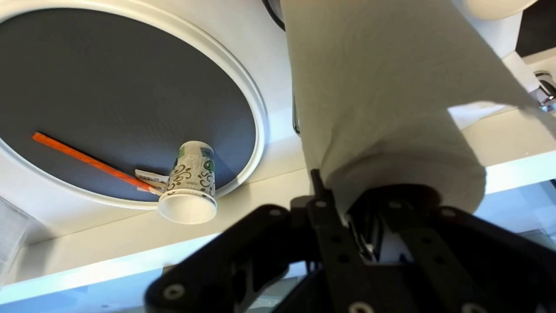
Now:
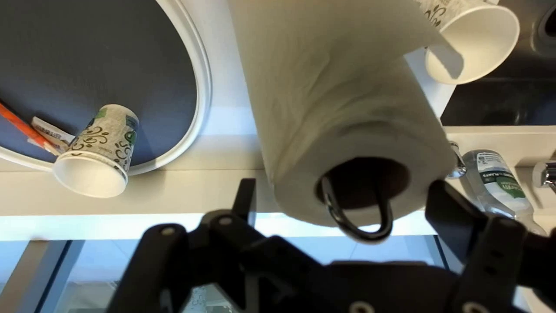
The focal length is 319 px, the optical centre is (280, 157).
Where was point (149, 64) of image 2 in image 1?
[204, 99]
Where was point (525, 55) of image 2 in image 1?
out of view
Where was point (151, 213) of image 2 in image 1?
hidden
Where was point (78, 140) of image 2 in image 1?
[170, 180]
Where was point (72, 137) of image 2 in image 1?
[167, 178]
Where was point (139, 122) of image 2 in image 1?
[213, 150]
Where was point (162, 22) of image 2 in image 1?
[202, 61]
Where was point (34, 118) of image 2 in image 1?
[136, 170]
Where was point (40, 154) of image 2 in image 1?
[149, 197]
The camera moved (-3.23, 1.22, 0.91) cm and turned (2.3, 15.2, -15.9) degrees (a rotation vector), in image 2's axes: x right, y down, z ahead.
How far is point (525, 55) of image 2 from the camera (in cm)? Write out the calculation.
Match in image 1: out of view, so can't triangulate
Depth by eye ≈ 64.7 cm
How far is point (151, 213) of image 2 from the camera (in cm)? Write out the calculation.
Match in image 1: hidden, so can't triangulate
Depth by eye ≈ 59.0 cm
